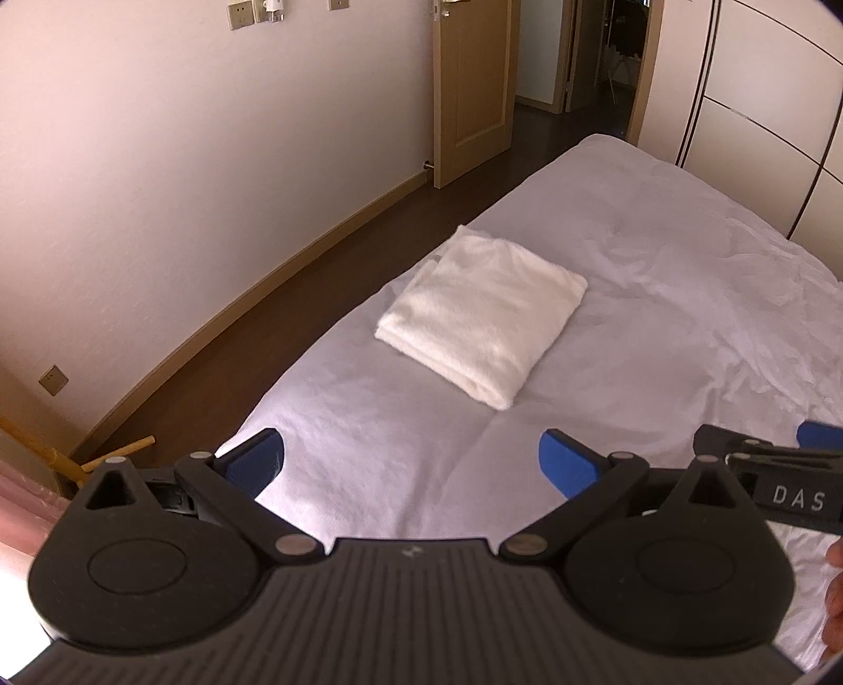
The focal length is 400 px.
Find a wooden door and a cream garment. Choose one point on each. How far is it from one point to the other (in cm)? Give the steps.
Wooden door: at (472, 90), depth ≈ 156.3 cm
Cream garment: at (482, 319), depth ≈ 52.8 cm
Gap across the image ≈ 115.4 cm
Depth gap = 156.3 - 52.8 = 103.5 cm
Distance = √(gap across the image² + depth gap²) = √(115.4² + 103.5²) = 155.0 cm
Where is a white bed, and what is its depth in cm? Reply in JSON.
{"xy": [685, 295], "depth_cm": 60.9}
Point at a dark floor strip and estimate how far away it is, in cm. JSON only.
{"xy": [295, 316], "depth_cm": 135.0}
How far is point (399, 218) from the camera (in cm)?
167.7
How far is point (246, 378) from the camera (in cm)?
120.1
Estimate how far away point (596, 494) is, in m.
0.07
